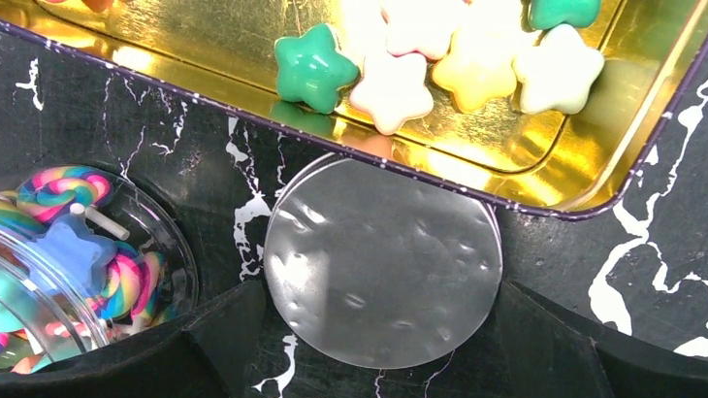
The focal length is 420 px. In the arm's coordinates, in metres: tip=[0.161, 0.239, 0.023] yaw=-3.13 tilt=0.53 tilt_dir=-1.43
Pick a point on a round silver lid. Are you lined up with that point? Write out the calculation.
Round silver lid: at (382, 245)
Spot straight below the gripper: (379, 291)
Offset right in the picture ≈ 0.002 m
Offset up in the picture ≈ 0.021 m
Picture right, in the arm's axes = (cos(yaw), sin(yaw)) = (cos(-3.13), sin(-3.13)) = (-1.000, -0.012)
Picture up, in the arm's axes = (-sin(yaw), cos(yaw)) = (0.012, -1.000)
Move = offset right · picture right + offset up · picture up = 0.002 · (-1.000, -0.012) + 0.021 · (0.012, -1.000) = (-0.002, -0.021) m
New position = tip + move = (0.161, 0.239) + (-0.002, -0.021) = (0.159, 0.218) m
Distance to move = √((-0.002)² + (-0.021)²) = 0.021 m
Lined up (within 0.02 m)? 0.021 ≥ 0.02, so no
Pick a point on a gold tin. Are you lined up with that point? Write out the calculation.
Gold tin: at (511, 145)
Spot straight below the gripper: (379, 291)
Offset right in the picture ≈ 0.043 m
Offset up in the picture ≈ 0.052 m
Picture right, in the arm's axes = (cos(yaw), sin(yaw)) = (cos(-3.13), sin(-3.13)) = (-1.000, -0.012)
Picture up, in the arm's axes = (-sin(yaw), cos(yaw)) = (0.012, -1.000)
Move = offset right · picture right + offset up · picture up = 0.043 · (-1.000, -0.012) + 0.052 · (0.012, -1.000) = (-0.042, -0.053) m
New position = tip + move = (0.161, 0.239) + (-0.042, -0.053) = (0.119, 0.186) m
Distance to move = √((-0.042)² + (-0.053)²) = 0.068 m
Lined up (within 0.02 m)? 0.068 ≥ 0.02, so no
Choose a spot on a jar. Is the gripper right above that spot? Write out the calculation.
Jar: at (85, 276)
Spot straight below the gripper: (379, 291)
Offset right in the picture ≈ -0.080 m
Offset up in the picture ≈ 0.019 m
Picture right, in the arm's axes = (cos(yaw), sin(yaw)) = (cos(-3.13), sin(-3.13)) = (-1.000, -0.012)
Picture up, in the arm's axes = (-sin(yaw), cos(yaw)) = (0.012, -1.000)
Move = offset right · picture right + offset up · picture up = -0.080 · (-1.000, -0.012) + 0.019 · (0.012, -1.000) = (0.080, -0.018) m
New position = tip + move = (0.161, 0.239) + (0.080, -0.018) = (0.241, 0.221) m
Distance to move = √(0.080² + (-0.018)²) = 0.082 m
Lined up (within 0.02 m)? 0.082 ≥ 0.02, so no
